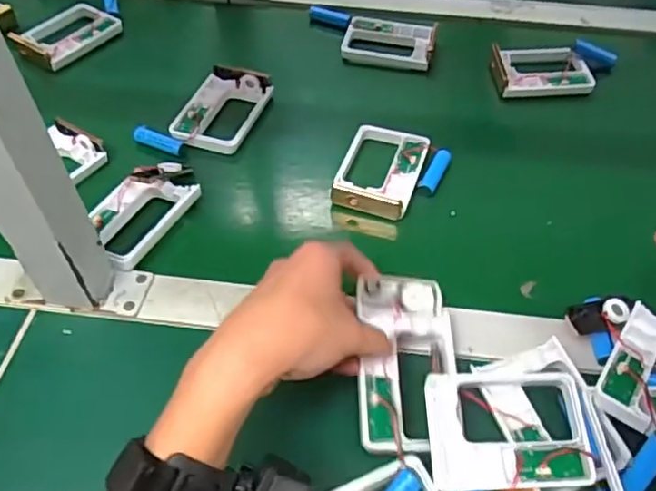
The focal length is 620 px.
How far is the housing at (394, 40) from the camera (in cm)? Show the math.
Edge pixels: (342, 39), (434, 48)
Physical span ≈ 10.0 cm
Span in the image = √((434 − 342)² + (48 − 39)²) = 92 px
Distance = focal length × physical span / span in the image = 620 × 10.0 / 92 = 67.4 cm
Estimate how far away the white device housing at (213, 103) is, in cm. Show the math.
Edge pixels: (246, 69), (195, 147)
Physical span ≈ 9.0 cm
Span in the image = √((246 − 195)² + (147 − 69)²) = 93 px
Distance = focal length × physical span / span in the image = 620 × 9.0 / 93 = 60.0 cm
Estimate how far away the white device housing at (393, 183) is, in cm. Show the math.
Edge pixels: (395, 130), (365, 213)
Physical span ≈ 7.8 cm
Span in the image = √((395 − 365)² + (213 − 130)²) = 88 px
Distance = focal length × physical span / span in the image = 620 × 7.8 / 88 = 55.0 cm
